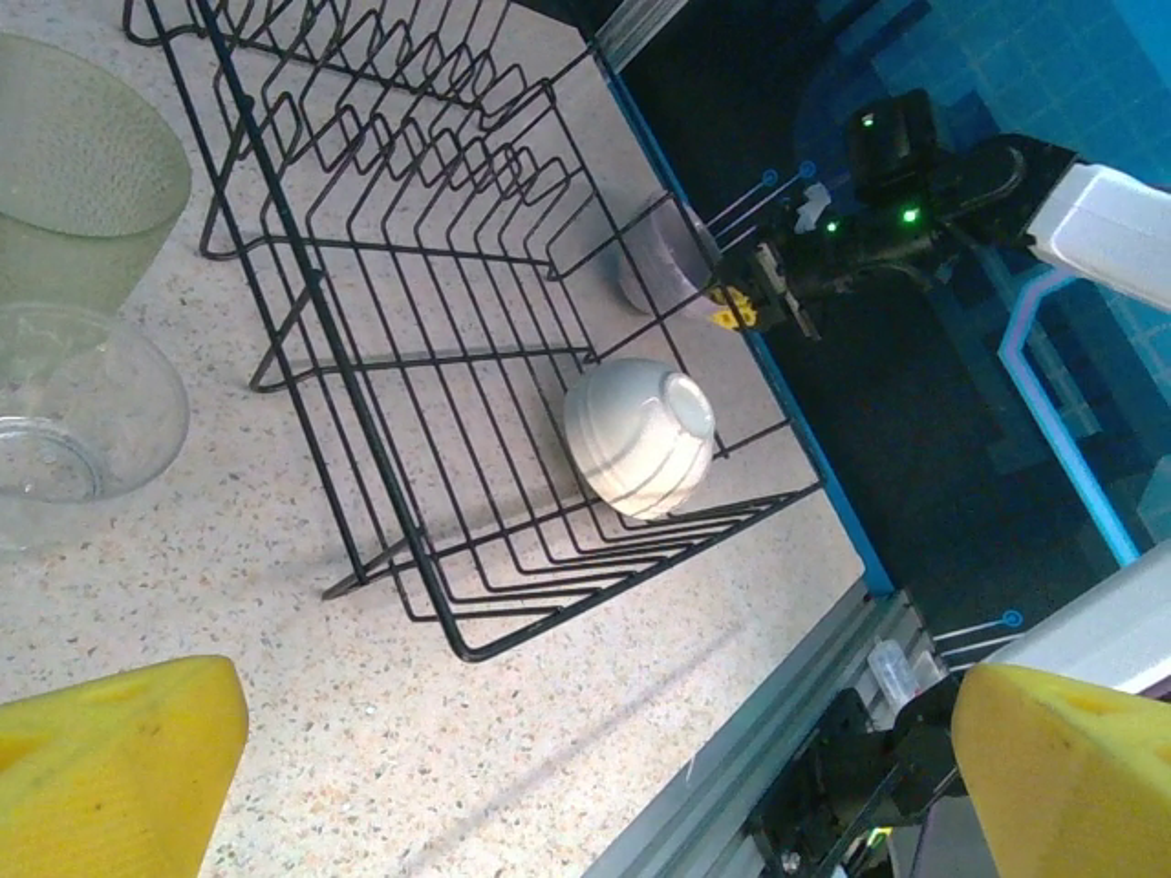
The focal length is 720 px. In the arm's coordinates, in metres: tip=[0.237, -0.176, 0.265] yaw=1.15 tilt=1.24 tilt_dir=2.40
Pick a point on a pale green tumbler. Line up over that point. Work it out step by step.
Pale green tumbler: pixel (96, 172)
Where the gripper would land: (100, 858)
Offset right in the picture ≈ -0.096 m
Offset up in the picture ≈ 0.178 m
Picture right, in the arm's axes = (cos(yaw), sin(yaw)) = (cos(1.15), sin(1.15)) = (0.408, 0.913)
Picture up, in the arm's axes = (-sin(yaw), cos(yaw)) = (-0.913, 0.408)
Move = offset right × picture right + offset up × picture up = -0.096 × (0.408, 0.913) + 0.178 × (-0.913, 0.408) = (-0.202, -0.015) m
Target = tip + move = (0.237, -0.176) + (-0.202, -0.015) = (0.035, -0.191) m
Length of the move = √((-0.202)² + (-0.015)²) = 0.203 m
Lined up to begin with (within 0.02 m)? 0.203 ≥ 0.02, so no
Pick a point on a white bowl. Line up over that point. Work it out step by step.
White bowl: pixel (641, 421)
Where the gripper would land: (100, 858)
Offset right in the picture ≈ 0.202 m
Offset up in the picture ≈ 0.255 m
Picture right, in the arm's axes = (cos(yaw), sin(yaw)) = (cos(1.15), sin(1.15)) = (0.408, 0.913)
Picture up, in the arm's axes = (-sin(yaw), cos(yaw)) = (-0.913, 0.408)
Move = offset right × picture right + offset up × picture up = 0.202 × (0.408, 0.913) + 0.255 × (-0.913, 0.408) = (-0.150, 0.288) m
Target = tip + move = (0.237, -0.176) + (-0.150, 0.288) = (0.087, 0.112) m
Length of the move = √((-0.150)² + 0.288²) = 0.325 m
Lined up to begin with (within 0.02 m)? 0.325 ≥ 0.02, so no
